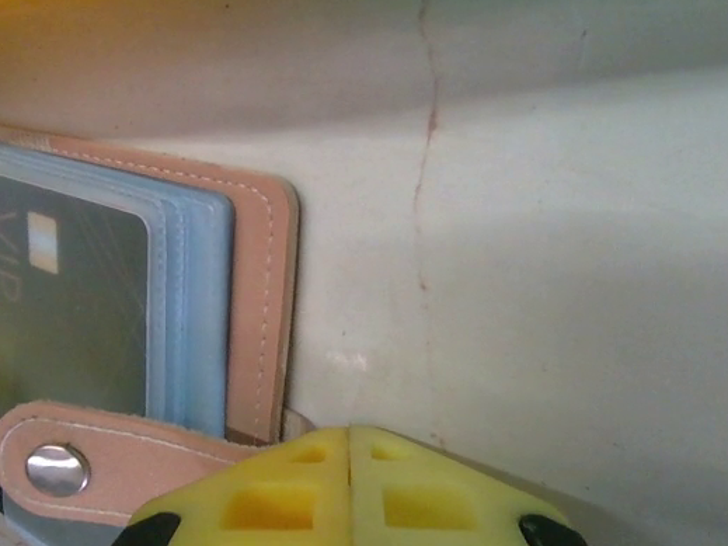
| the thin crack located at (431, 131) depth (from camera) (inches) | 2.9 |
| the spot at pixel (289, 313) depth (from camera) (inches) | 3.6 |
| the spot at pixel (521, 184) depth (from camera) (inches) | 2.8 |
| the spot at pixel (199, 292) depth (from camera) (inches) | 3.5 |
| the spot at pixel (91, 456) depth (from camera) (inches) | 3.6 |
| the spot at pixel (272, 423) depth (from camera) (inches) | 3.7 |
